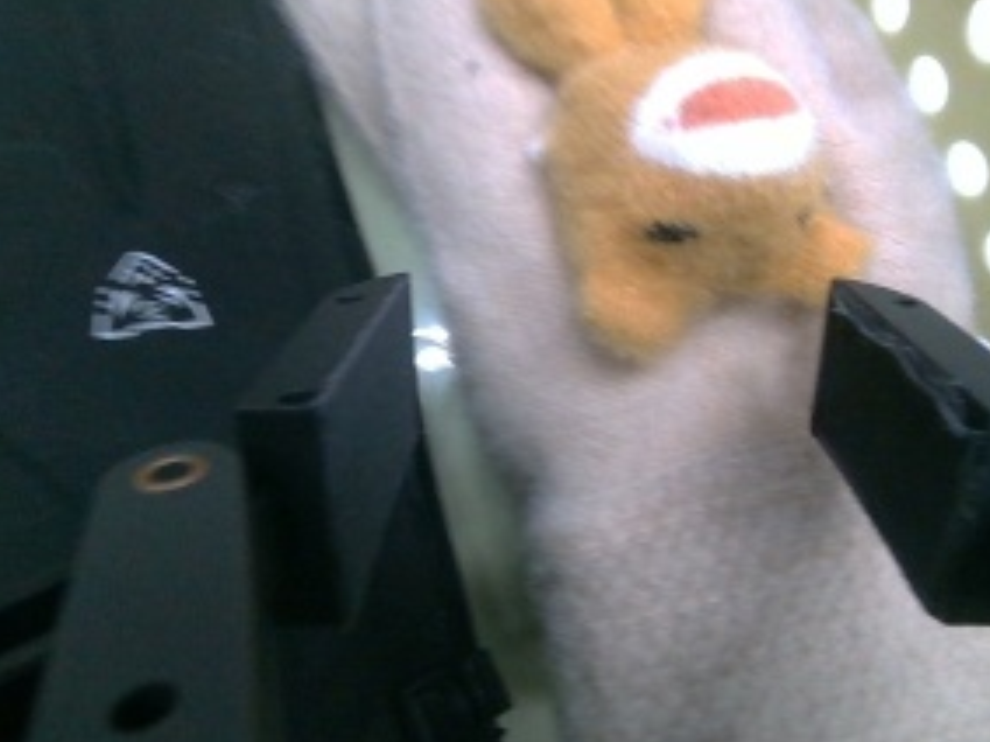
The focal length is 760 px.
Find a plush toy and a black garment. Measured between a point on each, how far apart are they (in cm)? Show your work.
Plush toy: pixel (687, 169), depth ≈ 9.8 cm
Black garment: pixel (71, 110), depth ≈ 11.7 cm
Difference across the image ≈ 9.4 cm
Depth difference = 11.7 − 9.8 = 1.9 cm
Total distance = √(difference across the image² + depth difference²) = √(9.4² + 1.9²) = 9.6 cm
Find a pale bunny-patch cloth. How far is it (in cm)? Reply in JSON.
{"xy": [753, 656], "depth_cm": 10.2}
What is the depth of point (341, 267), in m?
0.127
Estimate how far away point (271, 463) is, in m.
0.071
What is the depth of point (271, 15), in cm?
13.3
